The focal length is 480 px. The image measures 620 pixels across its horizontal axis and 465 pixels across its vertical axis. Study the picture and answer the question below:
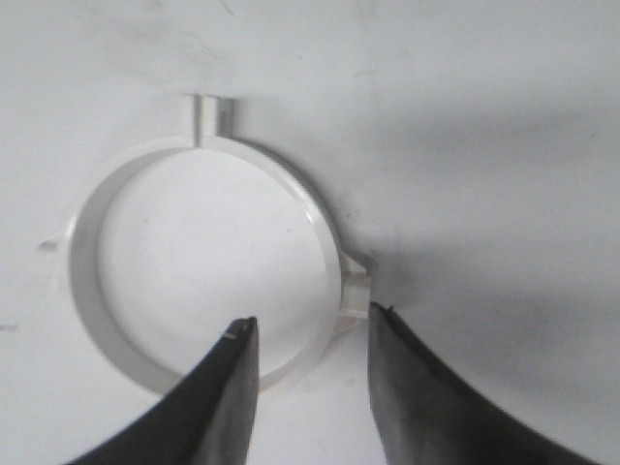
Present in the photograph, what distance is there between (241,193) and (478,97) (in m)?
0.104

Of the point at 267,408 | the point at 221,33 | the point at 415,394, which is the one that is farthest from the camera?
the point at 267,408

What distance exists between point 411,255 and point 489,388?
0.066m

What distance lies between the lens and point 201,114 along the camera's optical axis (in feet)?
0.637

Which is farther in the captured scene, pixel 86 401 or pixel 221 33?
pixel 86 401

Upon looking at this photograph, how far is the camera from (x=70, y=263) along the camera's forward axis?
0.673 ft

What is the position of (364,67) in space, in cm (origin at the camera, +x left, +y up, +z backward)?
(-2.3, 6.2, -19.3)

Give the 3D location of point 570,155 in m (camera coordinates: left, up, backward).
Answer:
(-0.103, 0.026, -0.188)

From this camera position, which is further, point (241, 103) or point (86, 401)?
point (86, 401)

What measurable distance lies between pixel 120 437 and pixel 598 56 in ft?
0.654

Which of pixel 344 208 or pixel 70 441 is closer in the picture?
pixel 344 208

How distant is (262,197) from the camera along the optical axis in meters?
0.206

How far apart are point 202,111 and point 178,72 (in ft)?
0.078

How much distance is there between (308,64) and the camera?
19.5cm

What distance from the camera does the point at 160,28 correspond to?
201 millimetres

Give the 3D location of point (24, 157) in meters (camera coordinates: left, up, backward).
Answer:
(0.127, 0.029, -0.217)

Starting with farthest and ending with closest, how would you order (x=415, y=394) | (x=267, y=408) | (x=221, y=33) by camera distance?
(x=267, y=408), (x=221, y=33), (x=415, y=394)

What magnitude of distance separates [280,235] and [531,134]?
0.358 feet

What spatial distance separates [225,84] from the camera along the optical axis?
201 mm

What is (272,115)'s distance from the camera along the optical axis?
20.0 centimetres

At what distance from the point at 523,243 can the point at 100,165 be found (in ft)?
0.602

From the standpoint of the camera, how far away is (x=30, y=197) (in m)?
0.220

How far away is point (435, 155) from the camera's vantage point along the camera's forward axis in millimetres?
194
